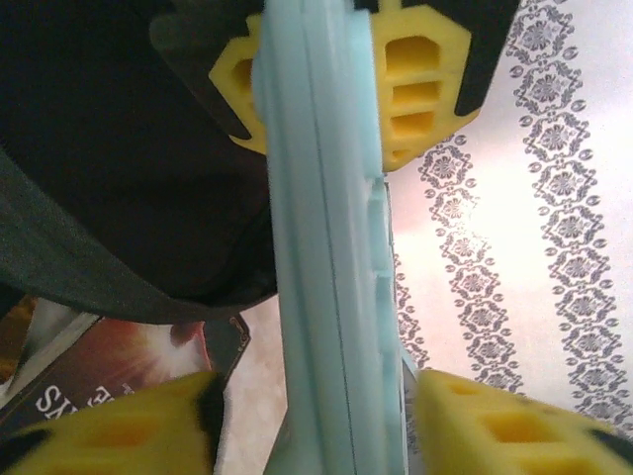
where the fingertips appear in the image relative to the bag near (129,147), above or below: below
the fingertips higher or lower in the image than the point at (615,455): higher
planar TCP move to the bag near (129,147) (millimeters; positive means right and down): [-114, -22]
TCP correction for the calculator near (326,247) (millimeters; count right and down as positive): [1, -45]
